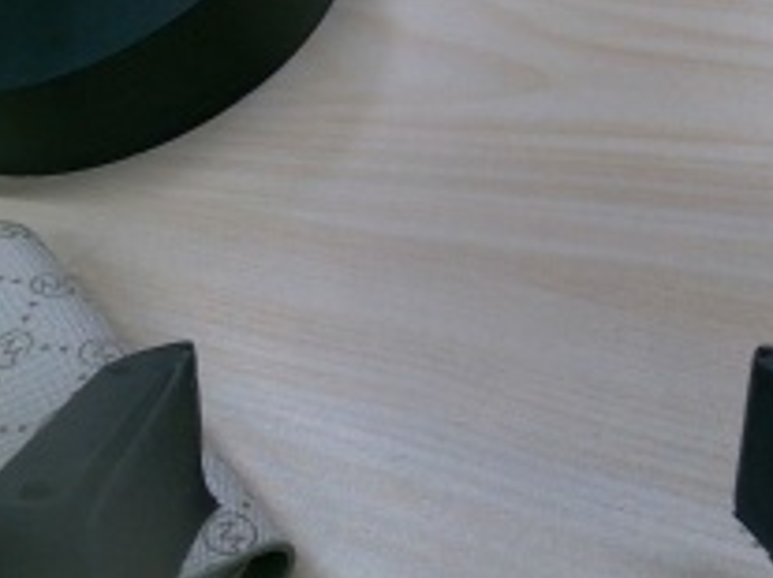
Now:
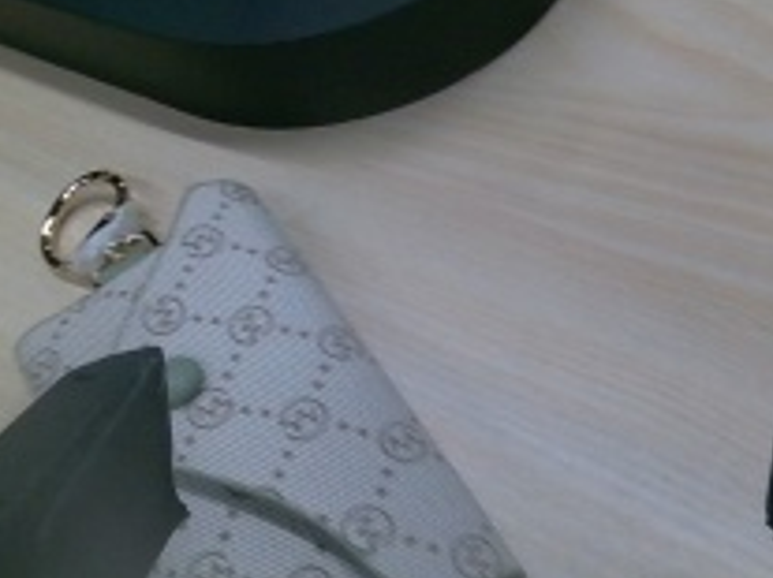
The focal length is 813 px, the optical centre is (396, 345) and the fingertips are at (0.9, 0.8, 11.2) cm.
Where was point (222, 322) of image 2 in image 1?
out of view
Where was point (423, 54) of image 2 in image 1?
[189, 78]
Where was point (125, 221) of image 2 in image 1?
out of view
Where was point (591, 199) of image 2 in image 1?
[360, 190]
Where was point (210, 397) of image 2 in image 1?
out of view
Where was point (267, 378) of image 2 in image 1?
[26, 396]
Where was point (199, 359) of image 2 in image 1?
out of view
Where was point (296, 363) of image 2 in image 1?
[56, 377]
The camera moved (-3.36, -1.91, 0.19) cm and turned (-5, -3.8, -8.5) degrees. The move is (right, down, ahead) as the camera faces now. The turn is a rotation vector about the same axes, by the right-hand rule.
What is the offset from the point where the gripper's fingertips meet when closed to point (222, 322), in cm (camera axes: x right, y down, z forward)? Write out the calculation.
Match in image 1: out of view, so can't triangulate
Depth ≈ 15.7 cm
Right of the camera = (x - centre x) × depth / focal length = (222 - 396) × 15.7 / 813 = -3.4 cm
Down from the camera = (y - centre y) × depth / focal length = (322 - 345) × 15.7 / 813 = -0.4 cm
From the fingertips = (right, down, depth) - fingertips = (-3.4, -0.4, 15.7) - (0.9, 0.8, 11.2) = (-4.3, -1.2, 4.5) cm
If I closed now, would that point be between the fingertips? no
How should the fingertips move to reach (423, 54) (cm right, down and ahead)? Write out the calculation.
Match in image 1: (189, 78)
Lens distortion: small
With the camera's turn undone = (189, 78) rotated by (5, 3.8, 8.5) degrees = (287, -23)
Parallax in x = 287 - 423 = -136 px
Pixels from centre = 287 - 396 = -109 px
Depth = (focal length × move right - pixels from centre × move ahead) / parallax = (813 × (-3.36) - (-109) × 0.19) / (-136) = (-2731.68 - (-20.71)) / (-136) = -2710.97 / (-136) = 19.9 cm
Right of the camera = (x - centre x) × depth / focal length = (423 - 396) × 19.9 / 813 = 0.7 cm
Down from the camera = (y - centre y) × depth / focal length = (54 - 345) × 19.9 / 813 = -7.1 cm
From the fingertips = (right, down, depth) - fingertips = (0.7, -7.1, 19.9) - (0.9, 0.8, 11.2) = (-0.2, -7.9, 8.7) cm
If I closed now, would that point be between the fingertips? no
